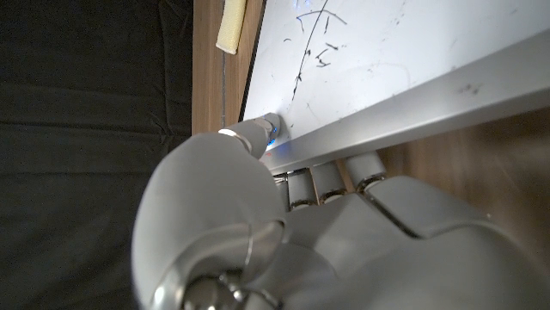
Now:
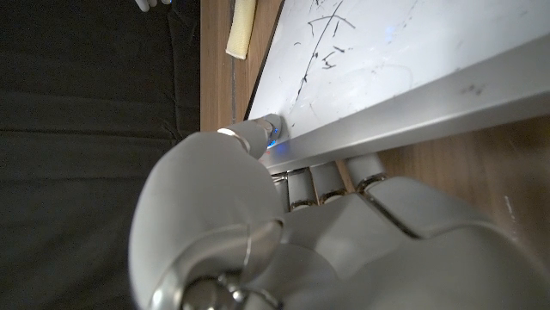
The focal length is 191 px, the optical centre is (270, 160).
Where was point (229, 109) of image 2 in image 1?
[220, 106]
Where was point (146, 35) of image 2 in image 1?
[135, 25]
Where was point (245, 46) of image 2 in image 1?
[235, 40]
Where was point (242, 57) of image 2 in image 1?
[232, 52]
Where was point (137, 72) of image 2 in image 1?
[125, 64]
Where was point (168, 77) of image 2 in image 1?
[158, 69]
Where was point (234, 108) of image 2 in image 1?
[224, 104]
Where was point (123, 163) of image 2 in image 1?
[110, 157]
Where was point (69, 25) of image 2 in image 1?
[51, 11]
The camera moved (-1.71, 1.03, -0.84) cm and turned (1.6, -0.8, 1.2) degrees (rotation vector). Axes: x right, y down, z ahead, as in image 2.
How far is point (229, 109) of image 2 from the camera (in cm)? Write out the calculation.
Same point in image 1: (220, 106)
Lens distortion: small
Without the rotation = (220, 106) rotated by (-1.6, 0.8, -1.2) degrees = (222, 113)
Parallax in x = 222 − 229 = -7 px, too small to triangulate
Depth by eye ≈ 47.9 cm
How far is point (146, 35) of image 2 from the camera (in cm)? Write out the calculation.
Same point in image 1: (135, 25)
Lens distortion: small, but non-square pixels can throw off triangulation
Depth by eye ≈ 60.4 cm
